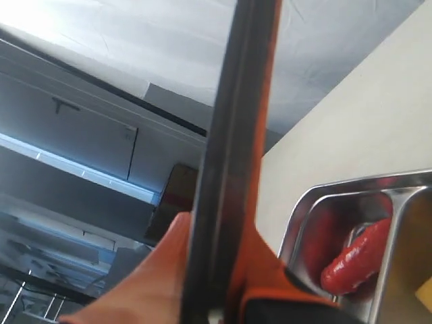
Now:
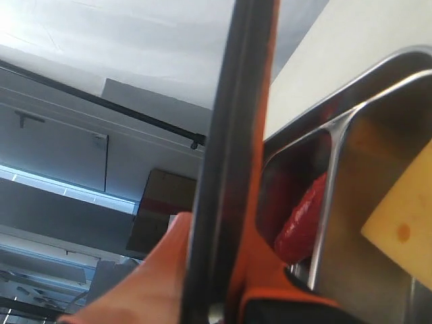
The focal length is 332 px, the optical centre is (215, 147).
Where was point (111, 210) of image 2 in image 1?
[132, 198]
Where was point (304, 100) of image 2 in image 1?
[350, 137]
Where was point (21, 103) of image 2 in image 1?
[59, 91]
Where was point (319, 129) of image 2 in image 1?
[379, 191]
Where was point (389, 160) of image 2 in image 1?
out of view
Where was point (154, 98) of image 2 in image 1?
[194, 105]
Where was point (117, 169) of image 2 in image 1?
[142, 161]
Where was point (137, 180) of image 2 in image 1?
[160, 172]
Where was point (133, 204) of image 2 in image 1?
[152, 194]
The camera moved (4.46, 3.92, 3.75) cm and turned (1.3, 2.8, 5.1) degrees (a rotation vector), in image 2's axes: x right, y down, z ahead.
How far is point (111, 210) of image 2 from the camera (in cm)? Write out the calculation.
Match in image 1: (132, 198)
Lens distortion: small
With the camera's turn undone = (132, 198) rotated by (-1.3, -2.8, -5.1) degrees = (119, 215)
Shift in x = 119 − 111 = 8 px, too small to triangulate
Depth ≈ 237.3 cm
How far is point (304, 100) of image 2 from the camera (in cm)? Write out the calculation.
Match in image 1: (350, 137)
Lens distortion: small
With the camera's turn undone = (350, 137) rotated by (-1.3, -2.8, -5.1) degrees = (330, 134)
Shift in y = 134 − 100 = 34 px
Pixels from centre = 134 − 147 = -13 px
Depth = (focal length × move down − pixels from centre × move ahead) / shift = (332 × 3.92 − (-13) × 3.75) / 34 = (1301.44 − (-48.75)) / 34 = 1350.19 / 34 = 39.7 cm
